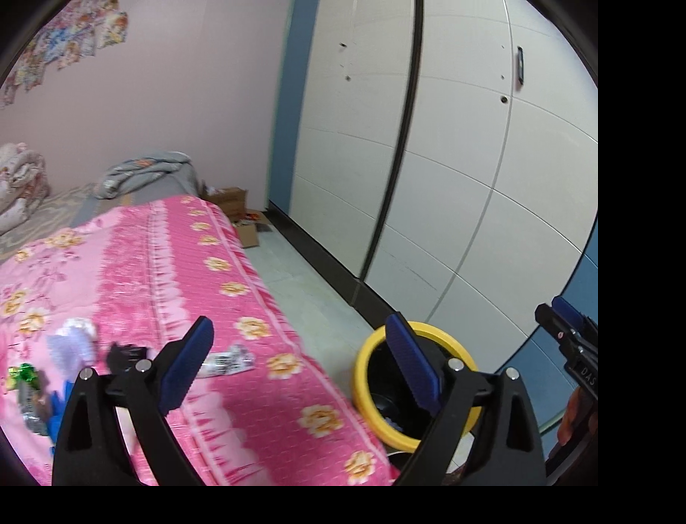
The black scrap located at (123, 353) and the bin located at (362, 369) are 348mm apart.
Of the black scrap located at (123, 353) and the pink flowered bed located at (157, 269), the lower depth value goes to the black scrap.
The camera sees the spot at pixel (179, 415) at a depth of 186mm.
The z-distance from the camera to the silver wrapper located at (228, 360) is 251mm.
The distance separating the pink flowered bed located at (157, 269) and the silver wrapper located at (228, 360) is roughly 265mm.
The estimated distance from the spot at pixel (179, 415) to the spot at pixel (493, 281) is 833mm.
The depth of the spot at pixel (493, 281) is 532mm.
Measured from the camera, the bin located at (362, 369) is 327mm away.
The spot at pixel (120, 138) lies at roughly 1044mm from the camera.
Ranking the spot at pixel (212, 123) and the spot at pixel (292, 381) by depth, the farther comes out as the spot at pixel (212, 123).
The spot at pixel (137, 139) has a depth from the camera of 1124mm.
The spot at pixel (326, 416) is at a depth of 229mm.
